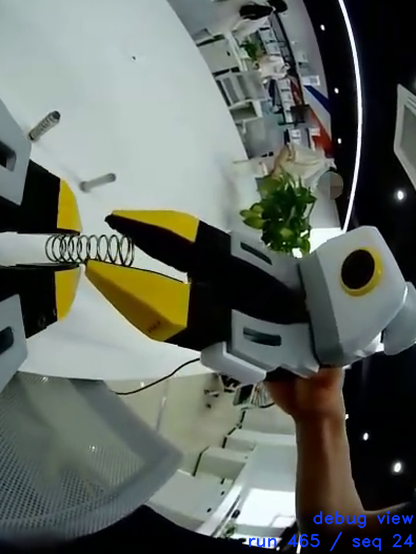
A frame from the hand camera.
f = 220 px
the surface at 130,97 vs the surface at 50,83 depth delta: 15 cm.
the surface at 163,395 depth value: 190 cm.
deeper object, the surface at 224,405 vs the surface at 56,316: The surface at 224,405.
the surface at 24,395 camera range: 18 cm.
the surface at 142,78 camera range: 32 cm.
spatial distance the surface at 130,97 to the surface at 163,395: 221 cm.
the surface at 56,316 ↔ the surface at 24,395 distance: 24 cm.
